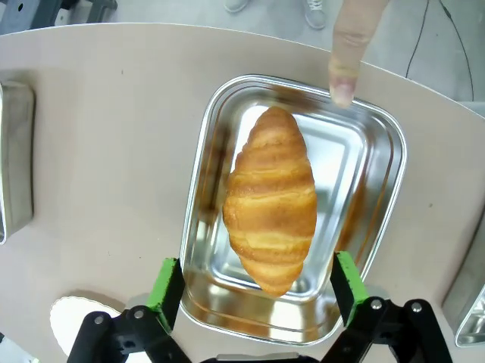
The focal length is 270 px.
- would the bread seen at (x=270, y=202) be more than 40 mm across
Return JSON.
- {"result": true}
